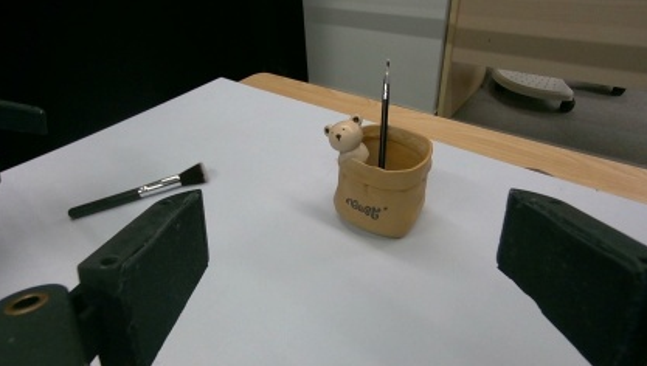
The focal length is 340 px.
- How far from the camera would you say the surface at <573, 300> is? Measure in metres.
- 0.074 metres.
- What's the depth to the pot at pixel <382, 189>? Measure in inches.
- 10.6 inches.
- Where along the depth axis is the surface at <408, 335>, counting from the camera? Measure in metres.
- 0.234 metres.
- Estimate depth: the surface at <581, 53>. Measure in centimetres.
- 115.0 centimetres.
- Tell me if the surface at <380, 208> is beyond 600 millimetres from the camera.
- No.
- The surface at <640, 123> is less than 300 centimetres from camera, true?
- Yes.
